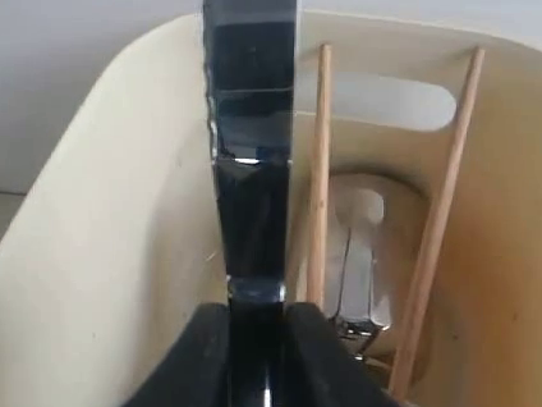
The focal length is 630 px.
**Distance of the tall cream plastic bin seen at (90, 238) from the gripper fingertips? Report lengths in centimetres. Digits only.**
11.9

